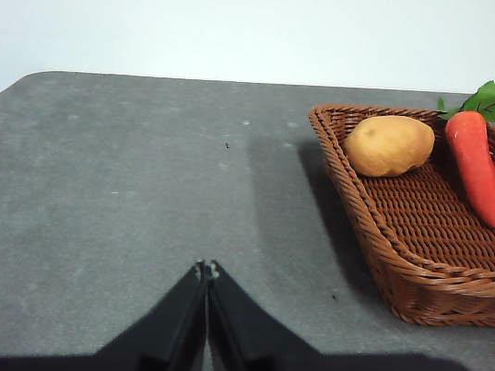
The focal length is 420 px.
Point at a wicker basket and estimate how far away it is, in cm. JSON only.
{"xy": [428, 249], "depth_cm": 32.9}
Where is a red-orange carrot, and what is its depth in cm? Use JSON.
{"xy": [467, 127], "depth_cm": 41.8}
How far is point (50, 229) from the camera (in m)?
0.34
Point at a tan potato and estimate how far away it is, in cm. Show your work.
Pixel: (385, 145)
Endpoints: (388, 116), (388, 176)
Size in pixels = 176 - 116 = 60 px
Actual size ≈ 6.1 cm
Depth = focal length · actual size / size in pixels = 420 · 6.1 / 60 = 42.7 cm
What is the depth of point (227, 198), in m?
0.39
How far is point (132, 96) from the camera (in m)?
0.63
